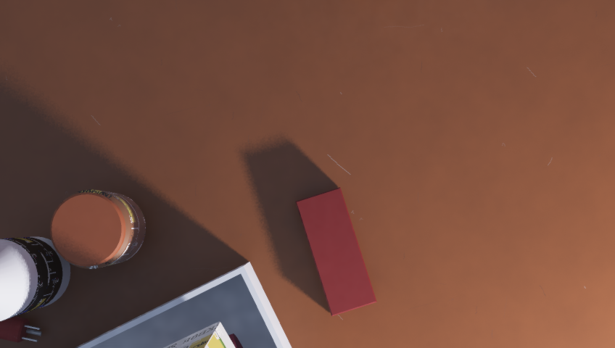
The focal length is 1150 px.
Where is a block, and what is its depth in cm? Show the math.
Pixel: (336, 251)
Edge pixels: (317, 194), (354, 309)
Size in the image = √((354 − 317)² + (309 − 194)²) = 121 px
Actual size ≈ 12.5 cm
Distance = focal length × actual size / size in the image = 1150 × 12.5 / 121 = 118.8 cm
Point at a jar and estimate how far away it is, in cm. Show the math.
Pixel: (97, 228)
Edge pixels: (97, 190), (97, 267)
Size in the image = 267 − 190 = 77 px
Actual size ≈ 7.4 cm
Distance = focal length × actual size / size in the image = 1150 × 7.4 / 77 = 110.5 cm
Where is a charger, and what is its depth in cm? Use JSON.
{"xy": [17, 329], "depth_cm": 119.0}
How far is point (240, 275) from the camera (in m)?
1.23
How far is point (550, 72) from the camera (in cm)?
124.0
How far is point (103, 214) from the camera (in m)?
1.10
